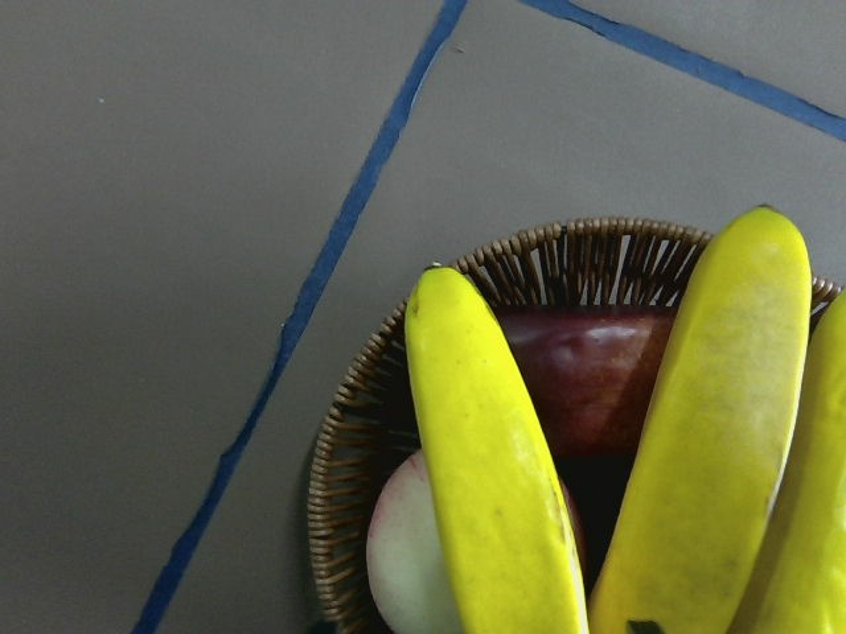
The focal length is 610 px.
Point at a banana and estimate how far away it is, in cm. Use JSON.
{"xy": [500, 511], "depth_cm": 17.0}
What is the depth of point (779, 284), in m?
0.188
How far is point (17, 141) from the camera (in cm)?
30.2
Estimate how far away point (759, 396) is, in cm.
17.6
